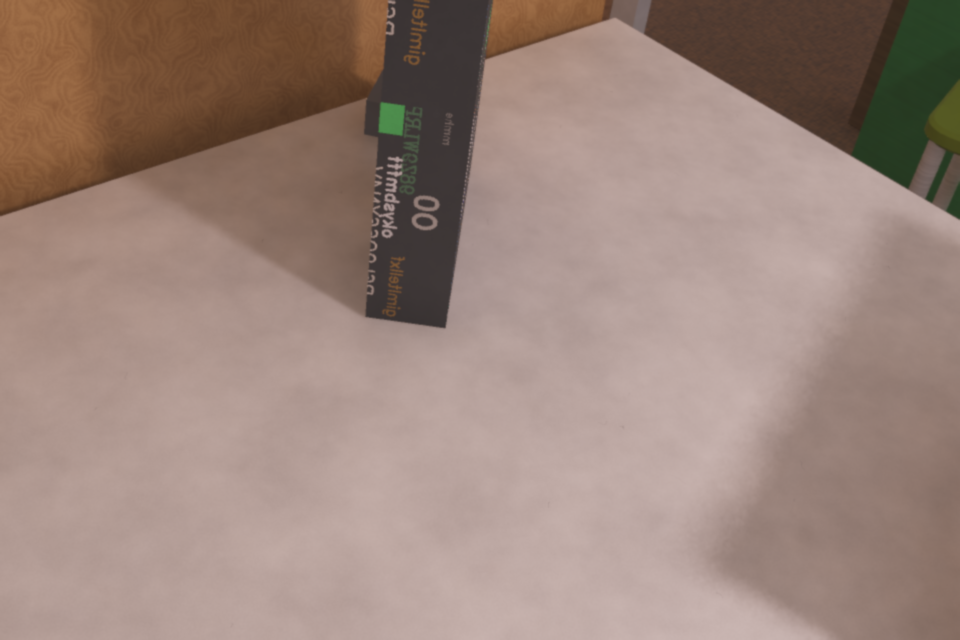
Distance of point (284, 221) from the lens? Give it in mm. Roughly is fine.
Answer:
845
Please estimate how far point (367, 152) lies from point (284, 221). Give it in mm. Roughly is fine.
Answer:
111
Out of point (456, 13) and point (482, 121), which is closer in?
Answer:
point (456, 13)
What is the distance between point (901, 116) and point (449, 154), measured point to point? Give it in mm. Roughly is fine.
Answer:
1862
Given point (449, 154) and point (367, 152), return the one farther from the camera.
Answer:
point (367, 152)
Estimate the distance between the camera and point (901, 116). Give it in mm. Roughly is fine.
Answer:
2330
